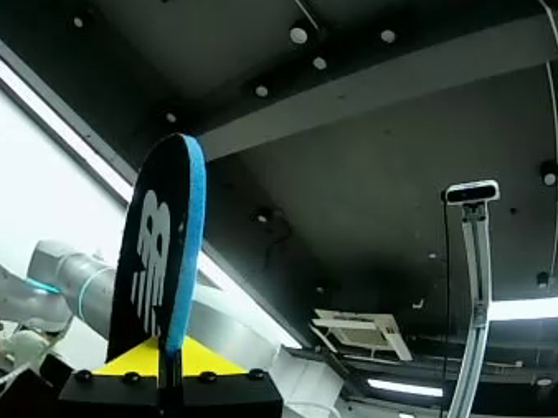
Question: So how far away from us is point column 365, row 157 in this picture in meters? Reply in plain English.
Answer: I'd estimate 2.74 metres.

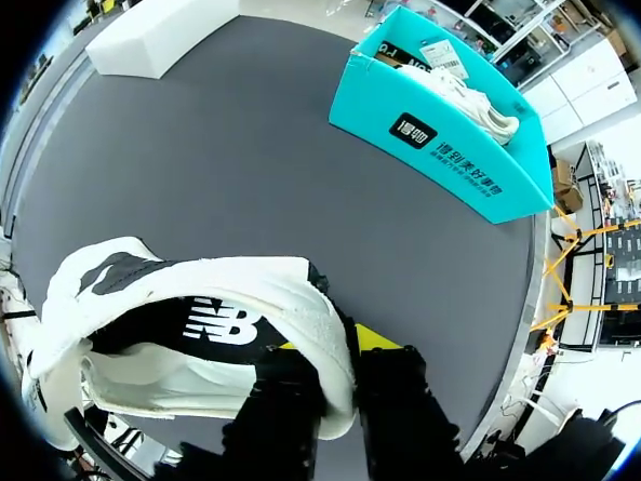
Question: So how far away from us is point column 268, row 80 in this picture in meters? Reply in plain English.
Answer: I'd estimate 0.34 metres.

